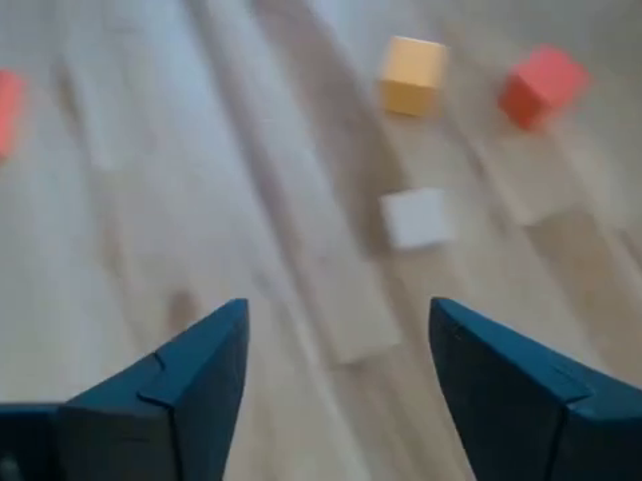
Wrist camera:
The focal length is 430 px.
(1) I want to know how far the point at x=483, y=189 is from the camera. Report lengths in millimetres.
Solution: I'd estimate 254 millimetres.
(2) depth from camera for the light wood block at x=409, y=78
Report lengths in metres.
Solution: Maybe 0.245 metres.
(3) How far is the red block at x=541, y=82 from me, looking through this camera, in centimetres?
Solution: Roughly 23.9 centimetres from the viewpoint.
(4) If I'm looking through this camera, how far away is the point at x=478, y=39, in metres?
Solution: I'd estimate 0.284 metres.
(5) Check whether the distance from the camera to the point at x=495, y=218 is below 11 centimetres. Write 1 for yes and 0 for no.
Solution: 0
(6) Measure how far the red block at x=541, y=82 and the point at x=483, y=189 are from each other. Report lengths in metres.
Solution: About 0.064 metres apart.
